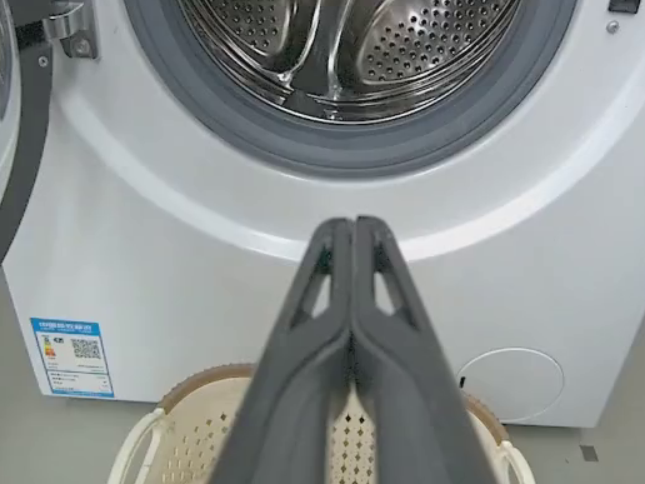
From the camera's point of view, is point 145,267 or point 143,70 farther away?
[A] point 145,267
[B] point 143,70
=> A
Distance of point 34,155 from the lens?
[A] 13.2 centimetres
[B] 44.5 centimetres
[C] 7.2 centimetres
[D] 24.2 centimetres
=> B
please estimate depth for point 76,253
[A] 191.7 centimetres
[B] 104.1 centimetres
[C] 56.5 centimetres
=> C
Point 220,297 closer than 33 centimetres to the lens?
[A] No
[B] Yes
=> A
Give me the range from the camera to point 576,254.
[A] 52.4 centimetres
[B] 25.8 centimetres
=> A
What's the camera's distance to point 604,104?
[A] 46.2 centimetres
[B] 31.1 centimetres
=> A
